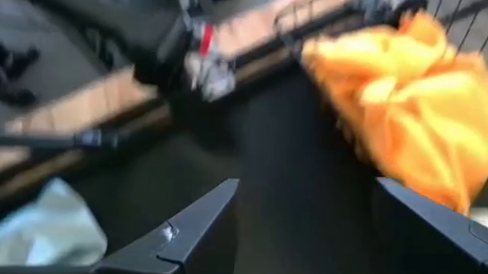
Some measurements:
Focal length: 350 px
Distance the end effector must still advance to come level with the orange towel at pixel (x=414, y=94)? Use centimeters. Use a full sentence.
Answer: To be level with the orange towel at pixel (x=414, y=94), the gripper must still advance 21.9 centimeters.
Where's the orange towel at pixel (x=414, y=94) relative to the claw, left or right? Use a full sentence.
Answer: In this image, the orange towel at pixel (x=414, y=94) sits on the gripper's right.
